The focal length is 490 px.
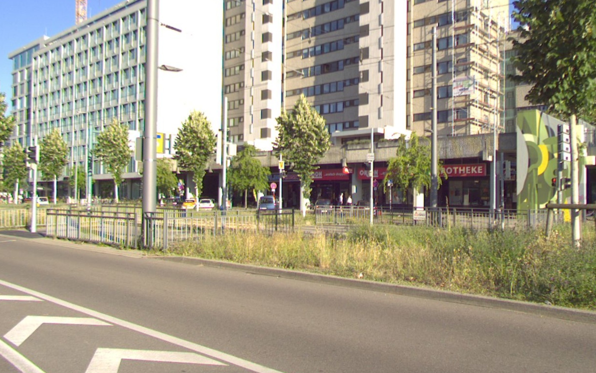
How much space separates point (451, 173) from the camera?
41917 mm

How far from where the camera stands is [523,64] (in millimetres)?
8145

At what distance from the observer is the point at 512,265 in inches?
283

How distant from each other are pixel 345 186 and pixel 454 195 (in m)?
15.1

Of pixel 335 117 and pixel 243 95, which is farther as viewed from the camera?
pixel 243 95

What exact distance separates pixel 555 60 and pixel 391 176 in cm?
3048

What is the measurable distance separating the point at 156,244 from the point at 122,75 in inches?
3004

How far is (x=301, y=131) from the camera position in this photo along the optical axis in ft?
87.7

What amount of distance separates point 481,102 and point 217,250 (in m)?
50.6

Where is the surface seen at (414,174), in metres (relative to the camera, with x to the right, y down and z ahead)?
(8.79, -0.86, 36.09)

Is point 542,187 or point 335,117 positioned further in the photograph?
point 335,117

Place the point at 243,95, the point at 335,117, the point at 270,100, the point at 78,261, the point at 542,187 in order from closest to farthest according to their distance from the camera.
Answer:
the point at 78,261, the point at 542,187, the point at 335,117, the point at 270,100, the point at 243,95

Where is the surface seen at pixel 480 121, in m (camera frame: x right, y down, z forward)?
(20.30, -6.99, 52.68)

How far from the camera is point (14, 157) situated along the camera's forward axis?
5409cm

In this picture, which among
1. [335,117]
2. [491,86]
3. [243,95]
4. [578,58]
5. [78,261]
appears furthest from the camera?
[243,95]

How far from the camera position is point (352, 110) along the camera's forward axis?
63941mm

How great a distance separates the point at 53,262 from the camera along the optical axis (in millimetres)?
10995

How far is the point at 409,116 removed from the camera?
191ft

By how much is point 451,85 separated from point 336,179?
16.7 meters

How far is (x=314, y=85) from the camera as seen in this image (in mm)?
68727

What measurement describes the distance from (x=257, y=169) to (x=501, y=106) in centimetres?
3084

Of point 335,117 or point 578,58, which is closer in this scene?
point 578,58

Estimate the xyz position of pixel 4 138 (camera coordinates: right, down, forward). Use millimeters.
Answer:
(-14723, -2375, 25999)
